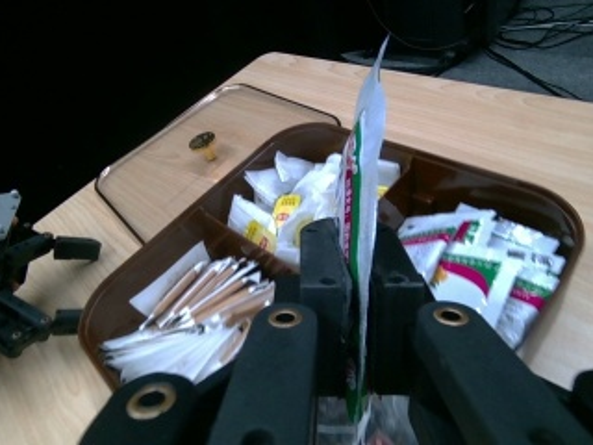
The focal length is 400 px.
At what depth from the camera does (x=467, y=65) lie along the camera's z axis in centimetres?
158.7

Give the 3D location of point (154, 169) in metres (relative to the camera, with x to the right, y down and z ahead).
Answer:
(-0.175, -0.065, 0.503)

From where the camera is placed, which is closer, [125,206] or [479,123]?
[479,123]

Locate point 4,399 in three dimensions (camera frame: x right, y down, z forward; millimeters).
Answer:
(-241, 146, 339)

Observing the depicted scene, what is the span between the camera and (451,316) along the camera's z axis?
0.070m

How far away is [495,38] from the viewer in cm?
162.4

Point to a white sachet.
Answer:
(362, 175)

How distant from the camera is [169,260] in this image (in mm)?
318

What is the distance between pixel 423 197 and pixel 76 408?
1.028 ft

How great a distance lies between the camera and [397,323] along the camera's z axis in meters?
0.076

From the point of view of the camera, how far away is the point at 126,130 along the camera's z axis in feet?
3.338

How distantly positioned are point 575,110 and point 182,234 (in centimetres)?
37.0

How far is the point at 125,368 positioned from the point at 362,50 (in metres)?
1.614

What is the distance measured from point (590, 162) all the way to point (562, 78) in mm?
1347

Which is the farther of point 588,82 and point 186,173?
point 588,82

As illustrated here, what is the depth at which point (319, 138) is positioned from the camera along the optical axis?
1.191 feet

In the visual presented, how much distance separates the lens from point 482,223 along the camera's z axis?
0.258m

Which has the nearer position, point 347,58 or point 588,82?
point 588,82
